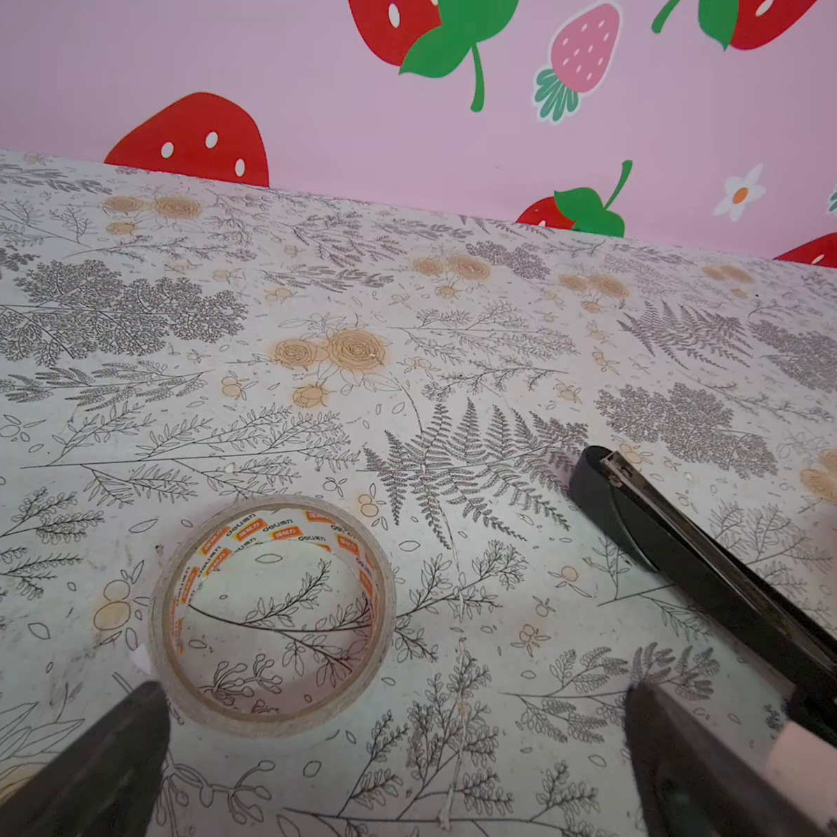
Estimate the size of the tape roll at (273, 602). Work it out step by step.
True size ≈ 8.8 cm
Edges: (151, 616), (395, 616)
Apparent size = 395 - 151 = 244 px
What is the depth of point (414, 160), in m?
0.506
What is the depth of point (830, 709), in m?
0.201
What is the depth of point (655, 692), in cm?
8.8
